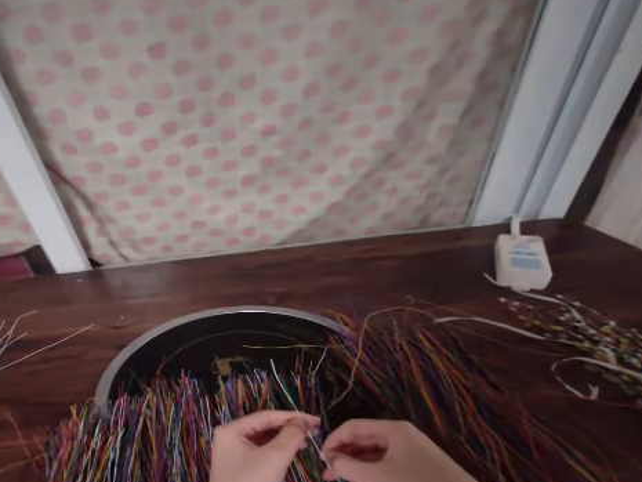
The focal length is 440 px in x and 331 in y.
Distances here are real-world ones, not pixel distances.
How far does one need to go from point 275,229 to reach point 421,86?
357mm

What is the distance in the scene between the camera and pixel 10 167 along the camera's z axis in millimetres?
559

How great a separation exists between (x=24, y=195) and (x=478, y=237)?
2.449 ft

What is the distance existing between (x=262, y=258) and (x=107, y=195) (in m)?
0.294

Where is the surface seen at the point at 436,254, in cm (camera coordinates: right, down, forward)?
(17.3, 3.3, 75.3)

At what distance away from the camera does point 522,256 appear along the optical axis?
0.673 meters

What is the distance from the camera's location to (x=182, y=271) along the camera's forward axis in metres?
0.711

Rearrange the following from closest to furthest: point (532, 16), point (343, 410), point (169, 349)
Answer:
1. point (343, 410)
2. point (169, 349)
3. point (532, 16)

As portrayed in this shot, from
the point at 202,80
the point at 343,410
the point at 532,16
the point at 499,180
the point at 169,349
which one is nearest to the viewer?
the point at 343,410

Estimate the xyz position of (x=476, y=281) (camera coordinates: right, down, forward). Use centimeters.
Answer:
(20.1, 7.6, 65.5)

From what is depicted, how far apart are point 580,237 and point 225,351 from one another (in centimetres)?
64.8

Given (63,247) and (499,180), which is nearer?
(63,247)

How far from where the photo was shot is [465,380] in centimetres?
45.6

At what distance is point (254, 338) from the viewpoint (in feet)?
1.681

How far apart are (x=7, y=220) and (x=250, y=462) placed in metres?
0.649

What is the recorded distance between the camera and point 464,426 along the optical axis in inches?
15.59

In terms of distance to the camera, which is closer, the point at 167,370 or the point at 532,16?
the point at 167,370

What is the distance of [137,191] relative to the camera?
27.09 inches

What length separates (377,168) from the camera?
83.3 cm

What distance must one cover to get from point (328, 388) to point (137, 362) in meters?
0.218

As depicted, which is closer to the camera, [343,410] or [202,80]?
[343,410]

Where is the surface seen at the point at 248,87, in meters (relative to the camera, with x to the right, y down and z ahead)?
(-0.111, -0.293, 0.674)

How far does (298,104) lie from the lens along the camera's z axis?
27.91 inches
